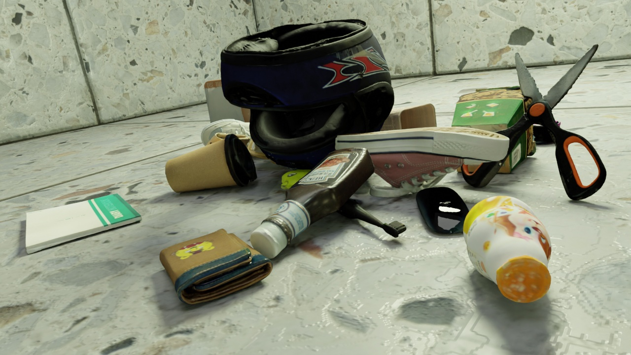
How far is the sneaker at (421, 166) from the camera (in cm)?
61.4
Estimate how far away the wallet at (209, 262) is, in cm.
45.7
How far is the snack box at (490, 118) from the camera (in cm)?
68.9
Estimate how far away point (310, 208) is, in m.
0.52
